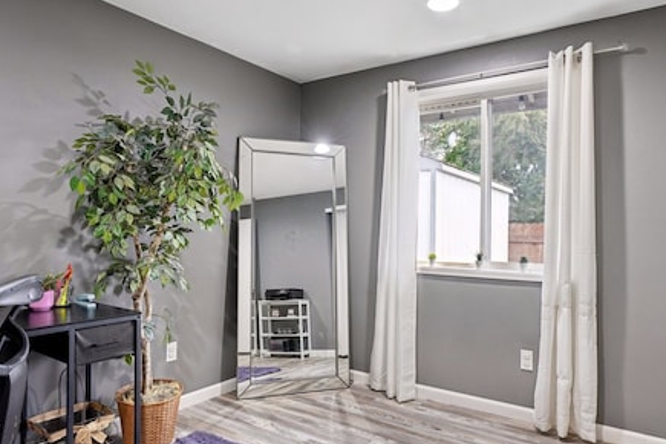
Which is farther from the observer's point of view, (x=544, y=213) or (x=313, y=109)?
(x=313, y=109)

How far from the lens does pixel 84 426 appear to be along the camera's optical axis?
2.37m

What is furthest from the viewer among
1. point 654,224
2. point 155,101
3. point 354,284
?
point 354,284

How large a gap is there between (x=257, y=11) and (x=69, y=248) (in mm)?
1719

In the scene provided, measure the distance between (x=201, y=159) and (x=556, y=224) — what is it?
7.01ft

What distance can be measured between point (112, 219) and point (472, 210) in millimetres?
2291

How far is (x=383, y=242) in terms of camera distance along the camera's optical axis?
11.1ft

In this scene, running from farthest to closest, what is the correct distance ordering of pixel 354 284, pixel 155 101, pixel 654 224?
1. pixel 354 284
2. pixel 155 101
3. pixel 654 224

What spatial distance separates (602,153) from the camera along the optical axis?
2.57 m

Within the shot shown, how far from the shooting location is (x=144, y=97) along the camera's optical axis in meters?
2.92

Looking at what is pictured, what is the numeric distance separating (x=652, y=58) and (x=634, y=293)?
1.33 metres

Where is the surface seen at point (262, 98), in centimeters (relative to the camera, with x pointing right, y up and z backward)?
(-55, 99, -367)

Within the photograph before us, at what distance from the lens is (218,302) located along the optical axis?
3337 mm

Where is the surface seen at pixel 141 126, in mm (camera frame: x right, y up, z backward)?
(-1050, 529, -2591)

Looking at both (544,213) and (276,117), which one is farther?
(276,117)

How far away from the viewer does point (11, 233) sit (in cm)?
234

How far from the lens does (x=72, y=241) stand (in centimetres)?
258

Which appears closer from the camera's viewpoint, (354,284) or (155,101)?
(155,101)

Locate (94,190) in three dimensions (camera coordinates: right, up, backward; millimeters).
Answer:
(-1233, 163, -2450)

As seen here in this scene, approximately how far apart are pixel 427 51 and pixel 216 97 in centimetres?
156

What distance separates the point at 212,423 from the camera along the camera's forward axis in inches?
113

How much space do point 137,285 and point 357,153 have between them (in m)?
1.92

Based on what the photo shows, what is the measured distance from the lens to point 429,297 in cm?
326
